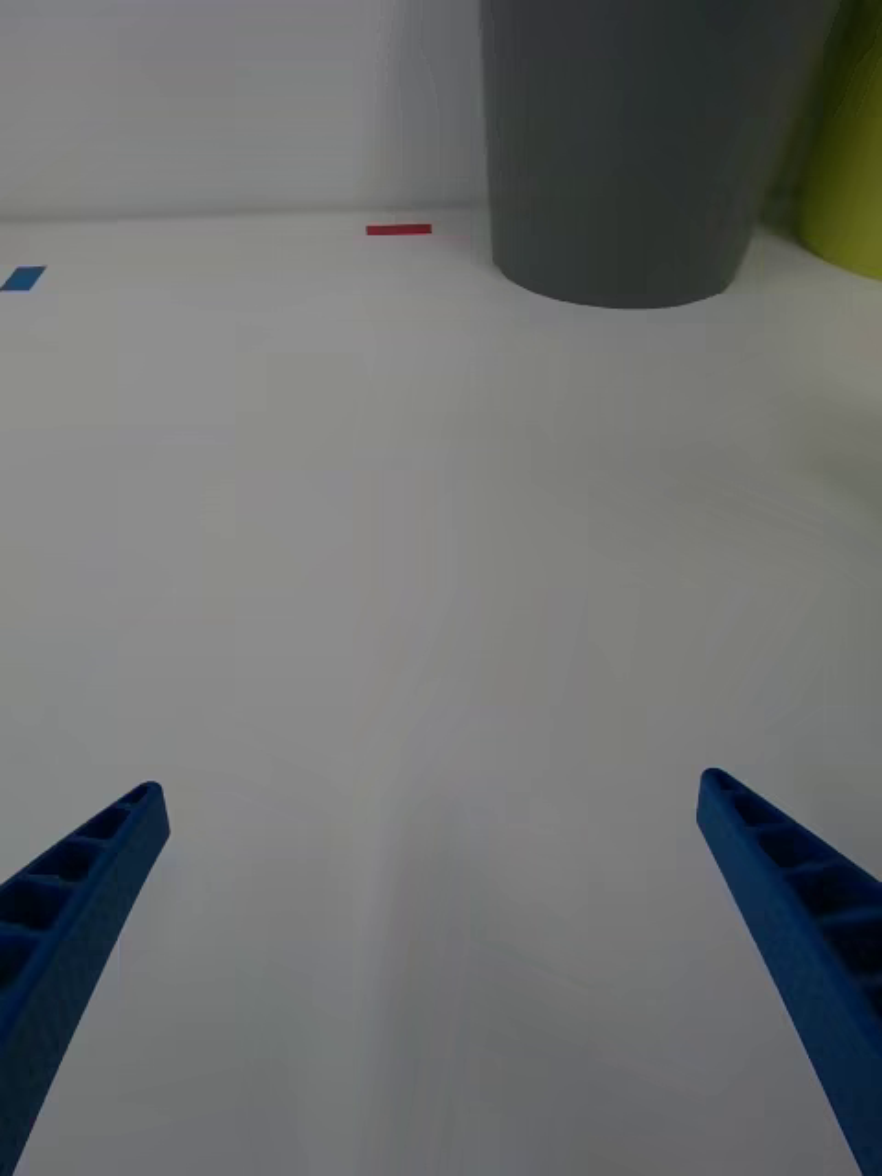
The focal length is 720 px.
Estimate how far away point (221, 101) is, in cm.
47.4
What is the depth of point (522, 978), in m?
0.164
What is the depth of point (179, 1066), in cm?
15.2
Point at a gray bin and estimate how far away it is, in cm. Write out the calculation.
Pixel: (634, 149)
Edges: (487, 154), (783, 154)
Size in the image = 783 − 487 = 296 px
Real size ≈ 15.7 cm
Distance = focal length × real size / size in the image = 720 × 15.7 / 296 = 38.2 cm
